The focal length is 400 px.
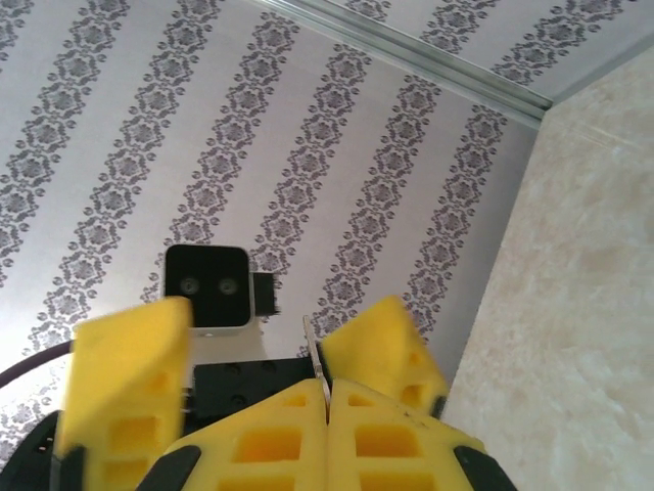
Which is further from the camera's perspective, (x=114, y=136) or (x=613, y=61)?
(x=114, y=136)

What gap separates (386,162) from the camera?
0.699 m

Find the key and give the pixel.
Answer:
(314, 349)

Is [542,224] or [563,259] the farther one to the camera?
[542,224]

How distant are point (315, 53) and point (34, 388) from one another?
0.703 m

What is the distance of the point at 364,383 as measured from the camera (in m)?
0.139

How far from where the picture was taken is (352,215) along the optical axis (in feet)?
2.257

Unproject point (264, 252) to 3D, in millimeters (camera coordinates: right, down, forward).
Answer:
(-105, 4, 669)

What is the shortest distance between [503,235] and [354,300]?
0.284 meters

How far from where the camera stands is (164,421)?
0.100 metres

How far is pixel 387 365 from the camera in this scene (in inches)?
5.02

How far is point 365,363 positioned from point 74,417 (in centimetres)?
8.6

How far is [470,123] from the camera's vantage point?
0.716 metres

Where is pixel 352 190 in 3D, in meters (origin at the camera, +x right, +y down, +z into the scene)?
(0.043, -0.101, 0.690)

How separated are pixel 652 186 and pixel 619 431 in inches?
9.22

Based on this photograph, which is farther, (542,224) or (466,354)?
(466,354)

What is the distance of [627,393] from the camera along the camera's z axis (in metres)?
0.333

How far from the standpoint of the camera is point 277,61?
27.03 inches
